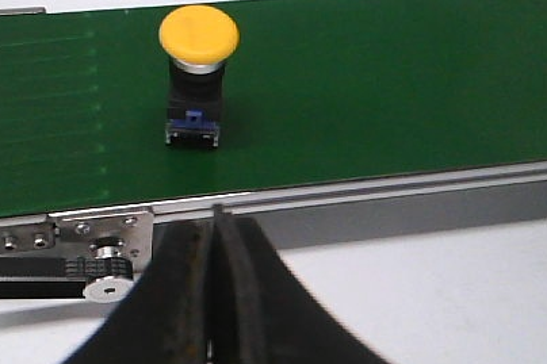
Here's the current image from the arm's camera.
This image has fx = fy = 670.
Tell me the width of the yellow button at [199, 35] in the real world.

0.038 m

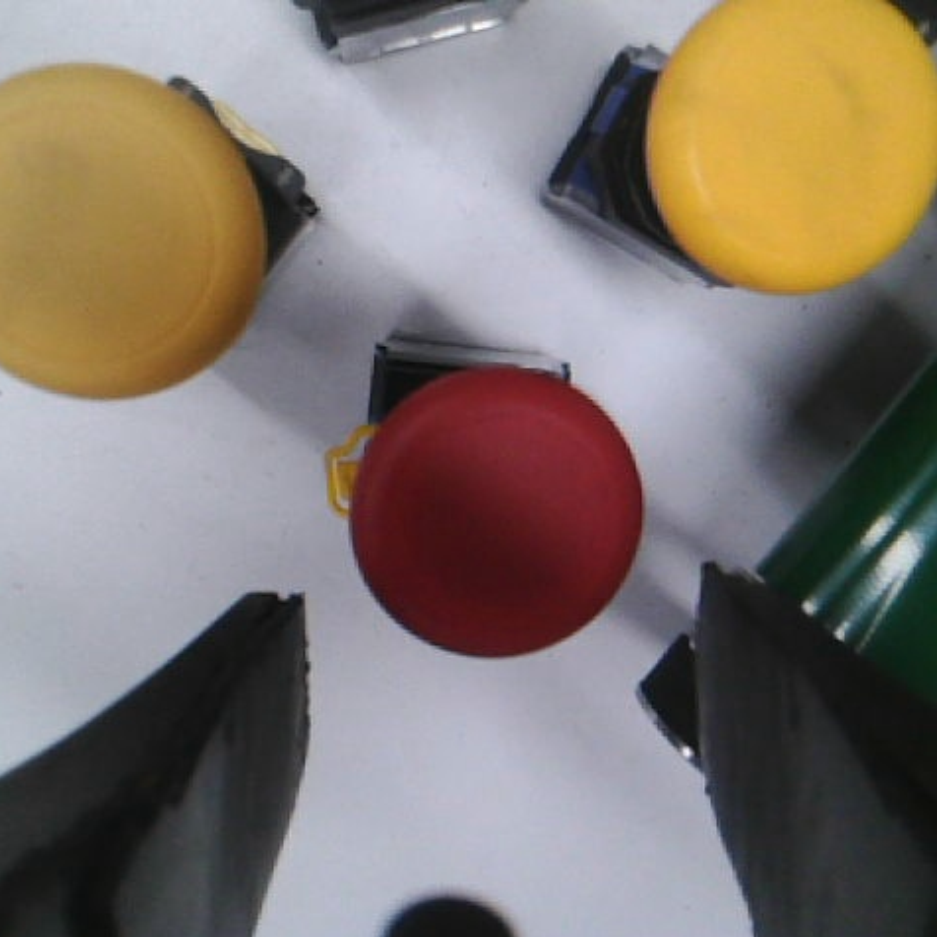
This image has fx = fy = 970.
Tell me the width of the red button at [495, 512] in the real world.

0.038 m

